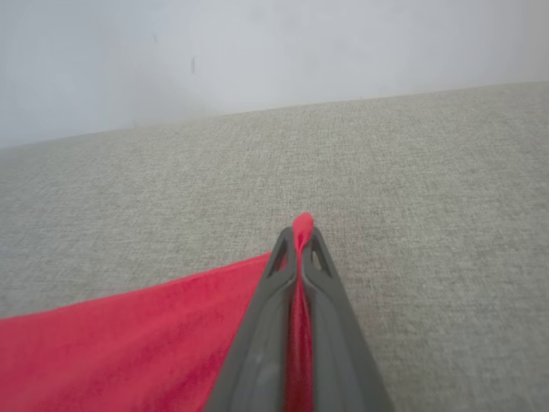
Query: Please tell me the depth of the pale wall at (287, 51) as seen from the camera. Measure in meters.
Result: around 0.349m
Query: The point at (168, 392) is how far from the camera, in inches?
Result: around 3.2in
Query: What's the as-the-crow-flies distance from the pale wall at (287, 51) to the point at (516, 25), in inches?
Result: around 10.3in
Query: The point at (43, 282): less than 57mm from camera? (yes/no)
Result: no
